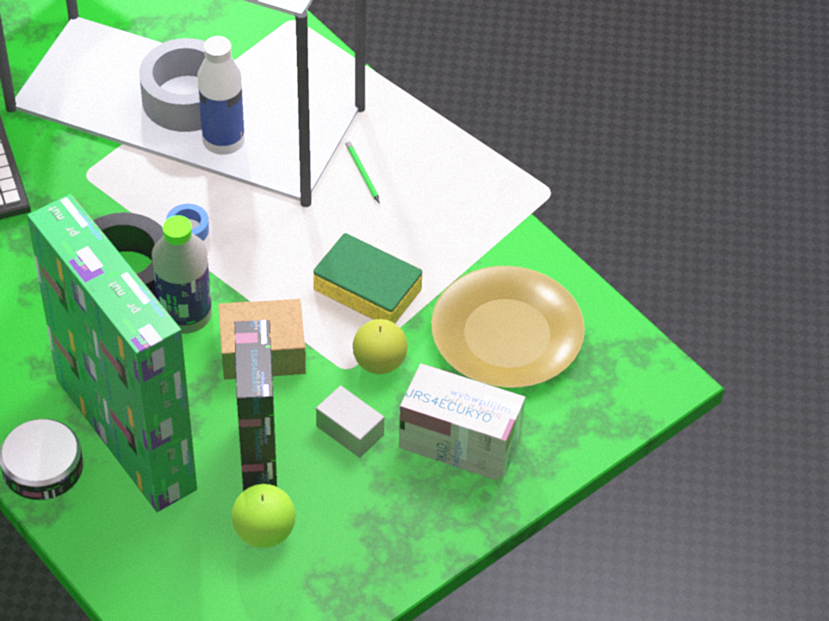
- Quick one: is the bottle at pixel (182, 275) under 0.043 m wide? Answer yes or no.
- No.
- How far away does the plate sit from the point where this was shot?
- The estimated depth of the plate from the camera is 2.42 m.
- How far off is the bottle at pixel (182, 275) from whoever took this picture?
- From the lens, the bottle at pixel (182, 275) is about 2.33 m away.
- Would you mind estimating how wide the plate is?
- The span of the plate from edge to edge is 0.17 m.
